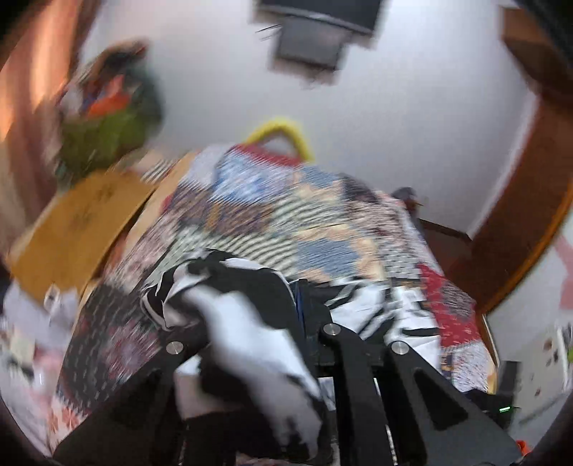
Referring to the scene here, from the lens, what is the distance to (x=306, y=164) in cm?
74.9

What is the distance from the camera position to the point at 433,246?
5.335 ft

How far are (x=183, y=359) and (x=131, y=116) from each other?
5.143 feet

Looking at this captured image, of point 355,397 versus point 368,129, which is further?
point 368,129

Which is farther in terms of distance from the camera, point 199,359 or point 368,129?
point 368,129

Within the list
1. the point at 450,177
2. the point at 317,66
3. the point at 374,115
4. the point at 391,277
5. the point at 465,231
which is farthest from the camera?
the point at 465,231

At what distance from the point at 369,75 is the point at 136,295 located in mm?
1534

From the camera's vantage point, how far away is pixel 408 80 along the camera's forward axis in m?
1.044

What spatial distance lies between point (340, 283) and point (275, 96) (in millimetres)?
1265

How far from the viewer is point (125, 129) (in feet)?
3.261

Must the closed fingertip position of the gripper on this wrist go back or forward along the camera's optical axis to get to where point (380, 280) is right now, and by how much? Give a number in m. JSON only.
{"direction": "forward", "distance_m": 0.237}

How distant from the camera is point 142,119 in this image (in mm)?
1133

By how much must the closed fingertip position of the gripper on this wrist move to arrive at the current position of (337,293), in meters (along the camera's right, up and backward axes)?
(0.077, -0.060, -0.190)

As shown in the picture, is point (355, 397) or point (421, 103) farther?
point (421, 103)

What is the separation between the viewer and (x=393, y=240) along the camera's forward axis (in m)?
0.580

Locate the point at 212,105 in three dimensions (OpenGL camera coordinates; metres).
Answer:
(-0.491, 0.822, -1.213)

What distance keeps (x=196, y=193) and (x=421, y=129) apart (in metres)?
1.545

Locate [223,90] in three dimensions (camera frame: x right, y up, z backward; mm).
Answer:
(-408, 895, -1156)

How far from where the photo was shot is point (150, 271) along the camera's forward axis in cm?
33.9

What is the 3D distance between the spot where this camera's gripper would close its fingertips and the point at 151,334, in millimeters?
245

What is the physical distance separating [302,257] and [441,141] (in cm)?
164.2

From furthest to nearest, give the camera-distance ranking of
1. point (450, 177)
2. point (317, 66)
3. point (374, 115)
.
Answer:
point (450, 177)
point (374, 115)
point (317, 66)

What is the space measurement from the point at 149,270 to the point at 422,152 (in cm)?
177.7

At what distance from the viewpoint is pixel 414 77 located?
1.018m

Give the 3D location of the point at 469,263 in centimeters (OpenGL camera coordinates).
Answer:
(176.9, -31.2, -157.7)

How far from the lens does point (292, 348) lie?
0.223 feet

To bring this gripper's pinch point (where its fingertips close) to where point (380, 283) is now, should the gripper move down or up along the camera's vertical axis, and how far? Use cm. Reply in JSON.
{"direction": "down", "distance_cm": 5.7}
